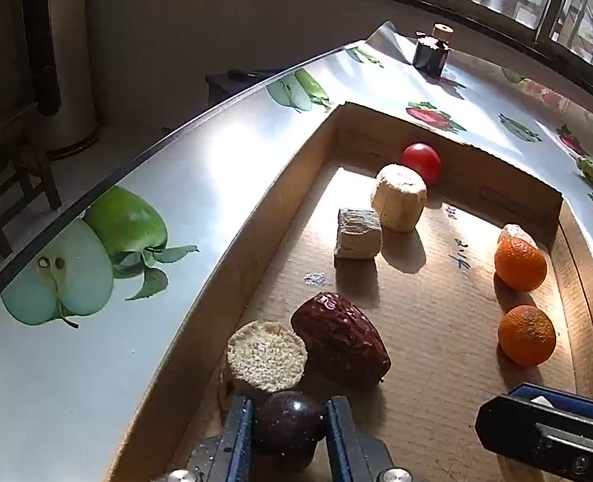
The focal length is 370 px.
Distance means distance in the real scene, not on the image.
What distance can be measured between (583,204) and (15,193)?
184.7 centimetres

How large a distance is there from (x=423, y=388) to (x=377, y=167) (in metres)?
0.18

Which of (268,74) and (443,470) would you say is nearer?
(443,470)

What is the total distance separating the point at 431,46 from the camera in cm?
55.2

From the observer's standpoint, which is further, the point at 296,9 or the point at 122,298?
the point at 296,9

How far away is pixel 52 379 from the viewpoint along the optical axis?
0.12m

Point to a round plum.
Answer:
(289, 425)

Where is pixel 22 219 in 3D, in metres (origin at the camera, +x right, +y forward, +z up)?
(-1.115, 1.224, 0.148)

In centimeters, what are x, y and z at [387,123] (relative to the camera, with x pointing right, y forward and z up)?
(7.0, 27.5, 9.4)

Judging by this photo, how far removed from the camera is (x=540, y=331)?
0.482ft

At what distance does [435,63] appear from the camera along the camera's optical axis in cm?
56.9

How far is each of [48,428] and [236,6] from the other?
153.8 cm

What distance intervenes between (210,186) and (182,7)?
1522 mm

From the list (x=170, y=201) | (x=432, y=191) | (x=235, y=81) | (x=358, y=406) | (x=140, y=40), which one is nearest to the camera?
(x=358, y=406)

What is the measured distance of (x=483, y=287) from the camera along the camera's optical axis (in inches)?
7.86

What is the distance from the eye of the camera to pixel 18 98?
126.5cm

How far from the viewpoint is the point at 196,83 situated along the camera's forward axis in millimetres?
1522

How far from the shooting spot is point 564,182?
37.6cm
